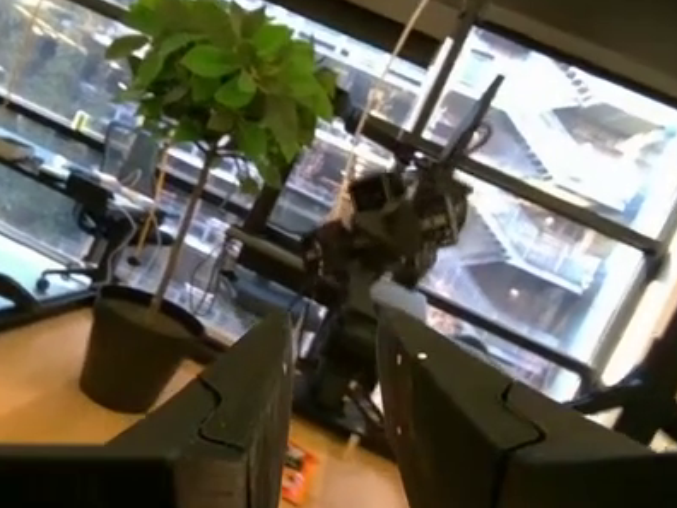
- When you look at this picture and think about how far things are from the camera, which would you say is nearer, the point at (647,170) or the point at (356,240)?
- The point at (356,240).
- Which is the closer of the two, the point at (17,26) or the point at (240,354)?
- The point at (240,354).
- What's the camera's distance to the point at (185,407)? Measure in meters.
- 0.06m.
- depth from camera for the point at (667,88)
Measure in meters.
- 3.41m.
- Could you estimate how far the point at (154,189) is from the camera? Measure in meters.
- 3.06m.
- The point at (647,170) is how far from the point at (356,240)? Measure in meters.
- 3.49m.
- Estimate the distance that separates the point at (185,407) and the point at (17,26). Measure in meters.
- 3.99m.
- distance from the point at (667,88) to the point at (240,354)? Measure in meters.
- 3.96m.
